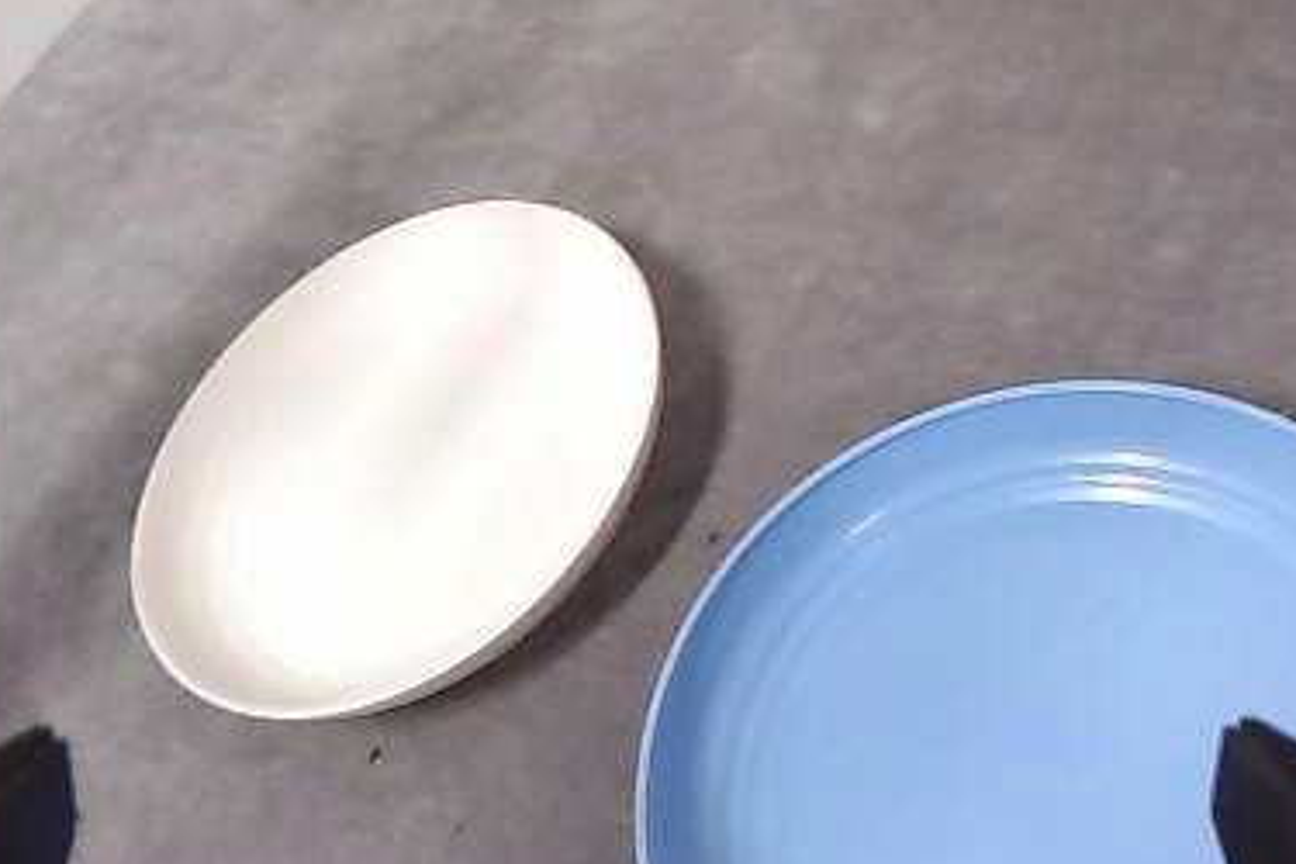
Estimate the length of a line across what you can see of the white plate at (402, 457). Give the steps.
Physical size ≈ 19.6 cm
Opposite edges: (182, 683), (619, 245)
Size in the image = √((619 − 182)² + (683 − 245)²) = 619 px
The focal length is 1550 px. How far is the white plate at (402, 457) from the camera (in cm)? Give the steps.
Depth = focal length × physical size / size in the image = 1550 × 19.6 / 619 = 49.1 cm
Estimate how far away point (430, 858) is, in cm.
43.8
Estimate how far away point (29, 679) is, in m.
0.557
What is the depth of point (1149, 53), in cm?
49.2
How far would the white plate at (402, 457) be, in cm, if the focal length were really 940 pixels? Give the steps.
Depth = focal length × physical size / size in the image = 940 × 19.6 / 619 = 29.8 cm
